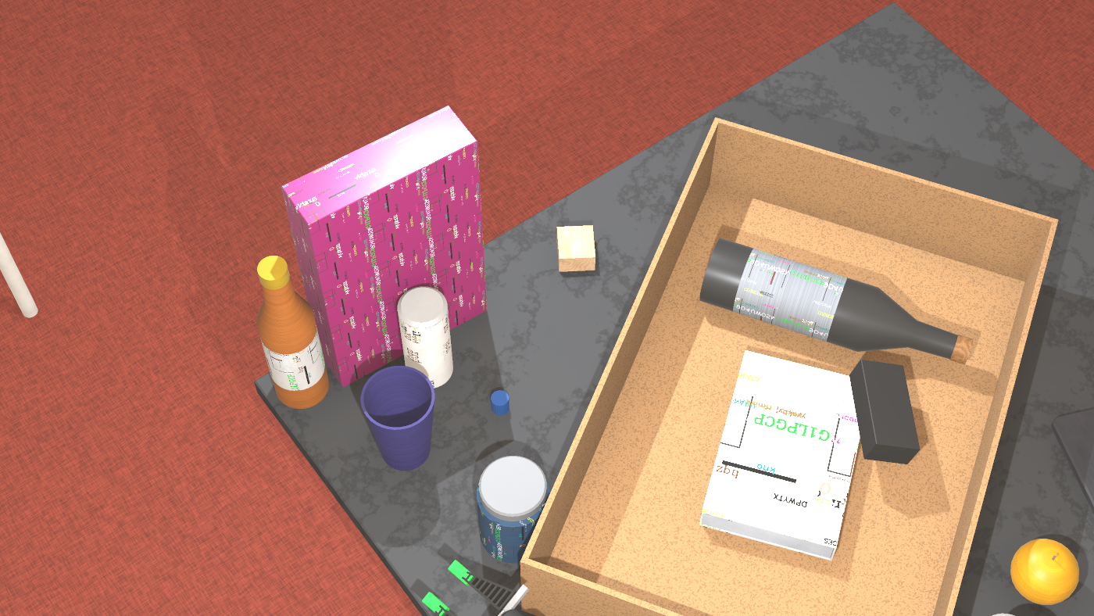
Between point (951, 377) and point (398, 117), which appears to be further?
point (398, 117)

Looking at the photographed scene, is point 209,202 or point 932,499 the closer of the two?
point 932,499

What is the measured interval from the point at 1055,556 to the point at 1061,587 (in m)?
0.033

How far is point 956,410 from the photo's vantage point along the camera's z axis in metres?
1.731

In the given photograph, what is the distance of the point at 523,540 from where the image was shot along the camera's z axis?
1584mm

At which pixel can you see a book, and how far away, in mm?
[784, 456], 1664 mm

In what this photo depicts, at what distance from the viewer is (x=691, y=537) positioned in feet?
5.401

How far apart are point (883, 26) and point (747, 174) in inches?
13.75

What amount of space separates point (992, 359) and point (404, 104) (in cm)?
170.1

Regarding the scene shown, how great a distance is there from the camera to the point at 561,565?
162.8 centimetres

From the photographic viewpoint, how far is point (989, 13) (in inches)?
131.34

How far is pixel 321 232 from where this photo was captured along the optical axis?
1.514 metres

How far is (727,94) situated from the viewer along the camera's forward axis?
3.209 meters

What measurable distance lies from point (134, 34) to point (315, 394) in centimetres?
182.2

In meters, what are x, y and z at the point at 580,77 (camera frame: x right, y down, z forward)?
(0.070, -0.477, 3.234)

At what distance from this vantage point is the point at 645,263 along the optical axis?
1844 millimetres

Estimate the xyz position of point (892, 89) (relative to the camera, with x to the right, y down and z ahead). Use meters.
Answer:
(0.440, -0.279, 1.993)

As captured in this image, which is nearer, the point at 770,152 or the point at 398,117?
the point at 770,152
